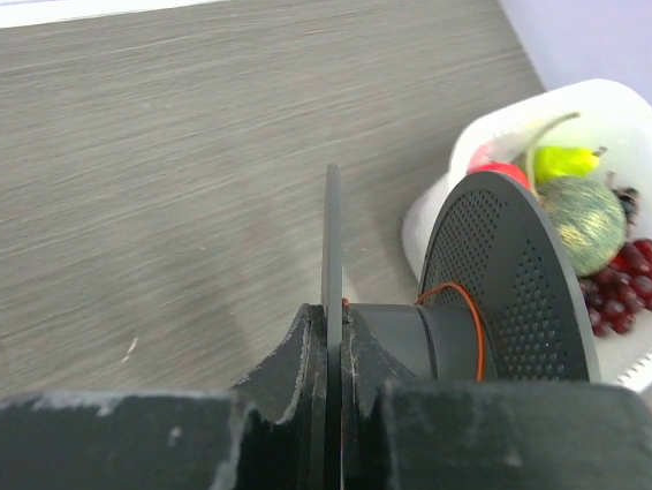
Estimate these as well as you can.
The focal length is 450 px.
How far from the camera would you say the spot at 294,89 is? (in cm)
It's 53.6 cm away.
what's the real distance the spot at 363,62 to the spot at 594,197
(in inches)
Around 12.7 in, point to point.
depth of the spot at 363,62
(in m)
I'd say 0.583 m.
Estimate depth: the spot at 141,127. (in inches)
Approximately 18.1 in.
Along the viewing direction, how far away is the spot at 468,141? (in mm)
It's about 408 mm away.
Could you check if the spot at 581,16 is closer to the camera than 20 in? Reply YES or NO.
NO
